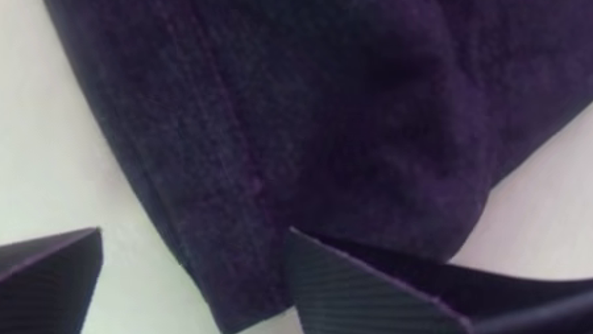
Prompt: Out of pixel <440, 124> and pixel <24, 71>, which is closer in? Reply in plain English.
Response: Pixel <24, 71> is closer to the camera.

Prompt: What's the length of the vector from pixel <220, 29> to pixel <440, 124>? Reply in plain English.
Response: Around 70mm.

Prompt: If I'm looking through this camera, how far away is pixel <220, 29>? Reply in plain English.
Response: Its depth is about 109mm.

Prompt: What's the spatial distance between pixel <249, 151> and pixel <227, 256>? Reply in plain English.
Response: Just about 30mm.

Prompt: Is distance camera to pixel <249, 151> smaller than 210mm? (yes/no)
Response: Yes.

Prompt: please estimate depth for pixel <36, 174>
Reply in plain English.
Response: It's about 106mm away.

